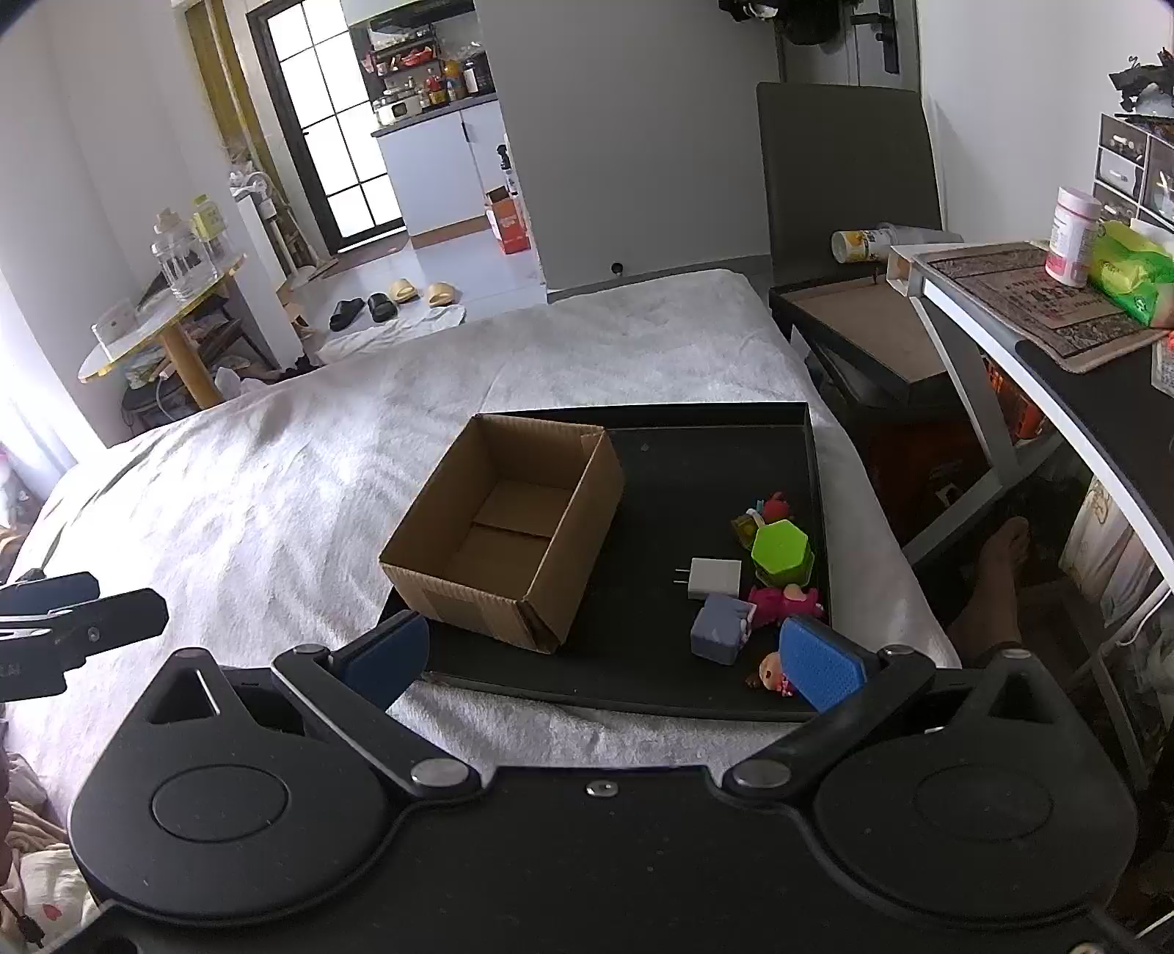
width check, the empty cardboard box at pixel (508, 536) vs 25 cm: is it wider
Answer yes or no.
No.
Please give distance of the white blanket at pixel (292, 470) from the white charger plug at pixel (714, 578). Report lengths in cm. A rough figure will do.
63 cm.
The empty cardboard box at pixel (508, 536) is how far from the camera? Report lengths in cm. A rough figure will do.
54 cm.
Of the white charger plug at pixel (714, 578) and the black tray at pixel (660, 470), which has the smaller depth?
The white charger plug.
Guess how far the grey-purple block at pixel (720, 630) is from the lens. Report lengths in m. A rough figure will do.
0.40 m.
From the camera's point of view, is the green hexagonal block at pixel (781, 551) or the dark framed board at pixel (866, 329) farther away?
The dark framed board.
